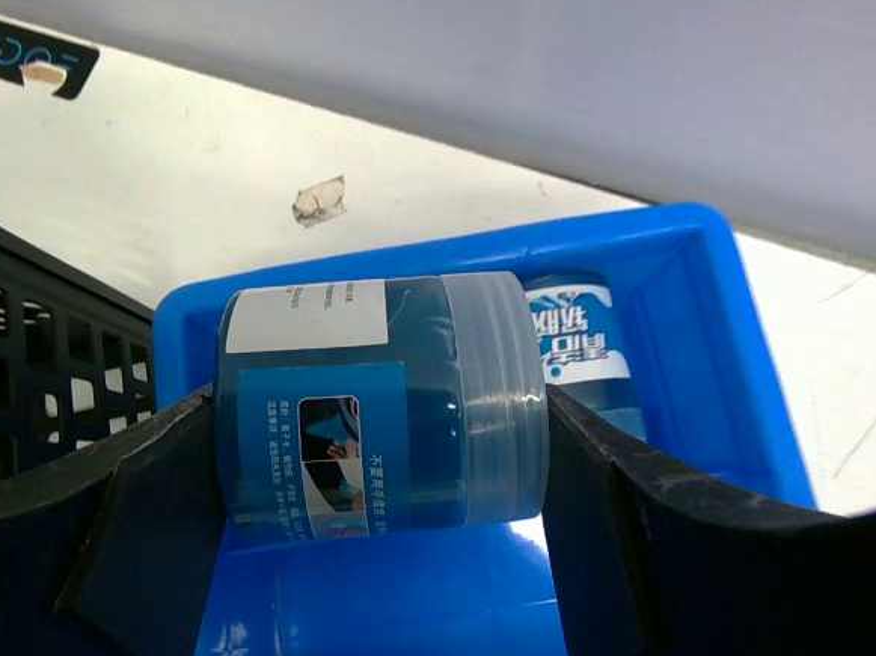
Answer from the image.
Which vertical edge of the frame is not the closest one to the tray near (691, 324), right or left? left
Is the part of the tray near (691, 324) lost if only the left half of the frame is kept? yes
